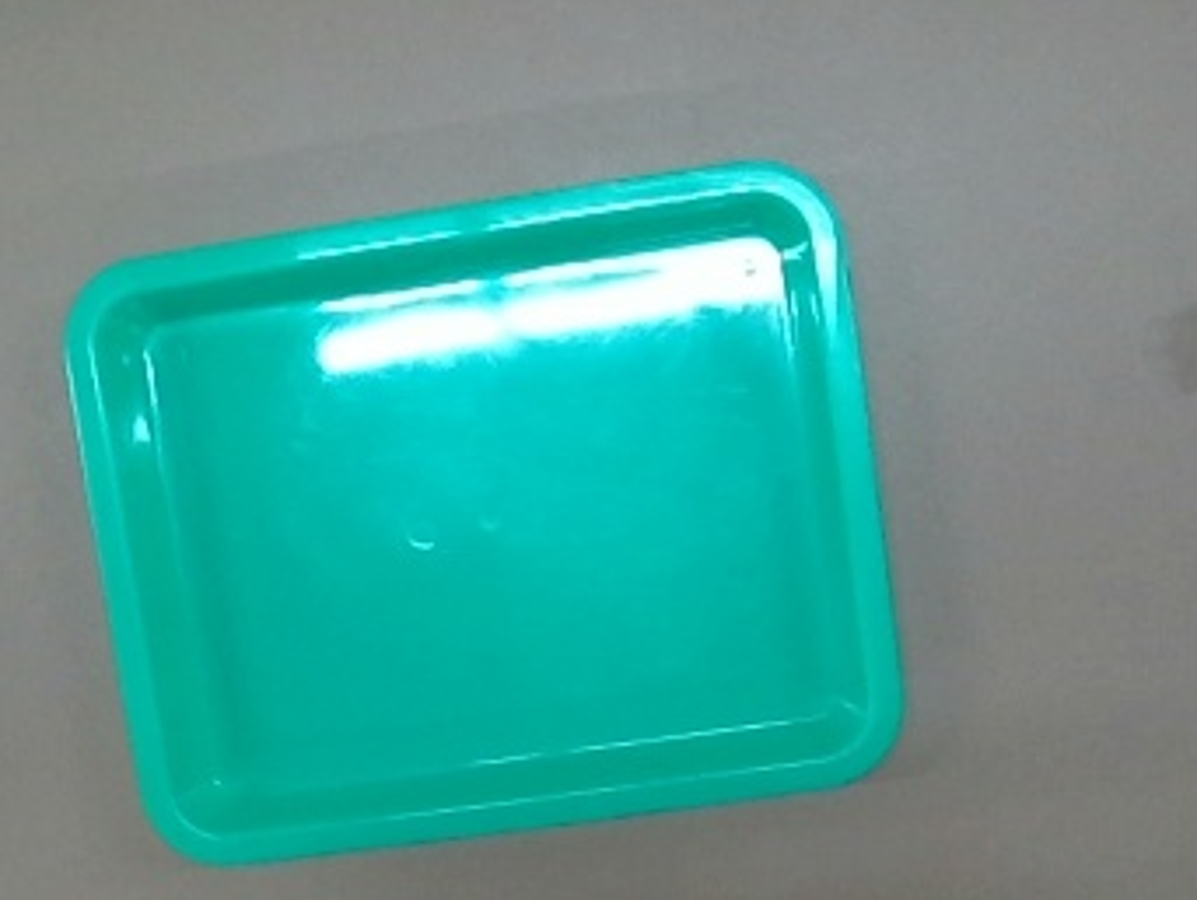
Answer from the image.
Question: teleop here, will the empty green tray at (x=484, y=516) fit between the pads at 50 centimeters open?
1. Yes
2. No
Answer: 1

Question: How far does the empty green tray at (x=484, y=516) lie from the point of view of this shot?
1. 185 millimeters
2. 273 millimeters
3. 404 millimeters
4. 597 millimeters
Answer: 4

